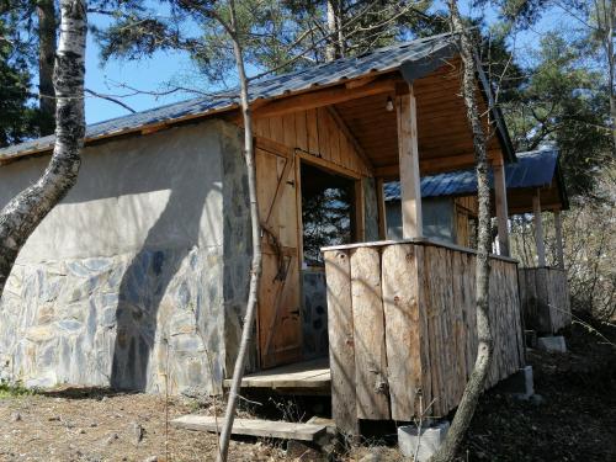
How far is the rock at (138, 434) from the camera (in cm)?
500.8
